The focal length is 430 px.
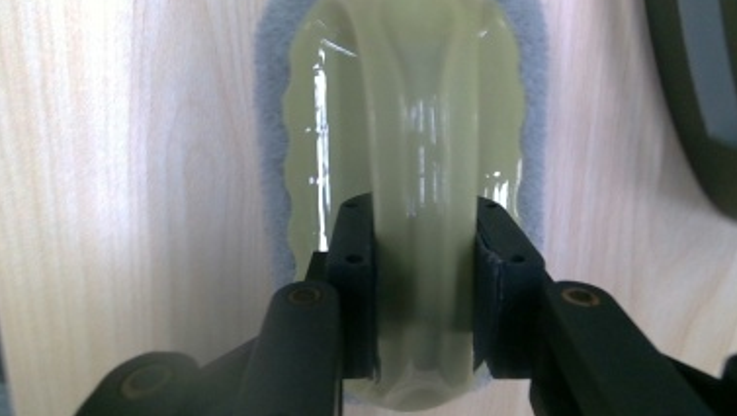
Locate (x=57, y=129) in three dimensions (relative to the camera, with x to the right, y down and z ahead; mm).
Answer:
(-100, -25, 139)

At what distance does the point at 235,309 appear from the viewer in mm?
155

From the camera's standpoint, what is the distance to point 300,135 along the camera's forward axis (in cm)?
11.5

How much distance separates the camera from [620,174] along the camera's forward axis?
5.54 inches

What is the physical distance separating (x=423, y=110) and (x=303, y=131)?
40mm

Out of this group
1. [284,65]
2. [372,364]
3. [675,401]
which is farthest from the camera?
[284,65]

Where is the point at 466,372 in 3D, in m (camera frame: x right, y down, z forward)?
(0.021, 0.035, 0.090)

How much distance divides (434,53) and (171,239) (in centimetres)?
11.1

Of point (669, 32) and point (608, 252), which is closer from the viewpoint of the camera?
point (669, 32)

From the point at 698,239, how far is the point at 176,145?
18.2cm

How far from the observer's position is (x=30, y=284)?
0.502 feet

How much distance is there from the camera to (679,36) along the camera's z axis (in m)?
0.12

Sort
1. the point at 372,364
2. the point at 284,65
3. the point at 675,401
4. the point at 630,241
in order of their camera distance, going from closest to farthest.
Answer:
the point at 675,401
the point at 372,364
the point at 284,65
the point at 630,241

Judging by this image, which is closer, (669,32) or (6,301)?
(669,32)

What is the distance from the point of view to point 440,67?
0.09m

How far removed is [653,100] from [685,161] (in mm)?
24

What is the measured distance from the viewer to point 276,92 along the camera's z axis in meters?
0.13

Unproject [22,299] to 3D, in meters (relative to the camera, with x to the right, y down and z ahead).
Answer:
(-0.123, 0.033, 0.154)

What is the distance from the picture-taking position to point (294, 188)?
12.4 centimetres

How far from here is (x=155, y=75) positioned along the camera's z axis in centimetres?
13.4

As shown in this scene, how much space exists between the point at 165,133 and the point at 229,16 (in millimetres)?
43

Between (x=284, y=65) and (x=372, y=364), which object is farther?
(x=284, y=65)

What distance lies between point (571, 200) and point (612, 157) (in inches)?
0.76
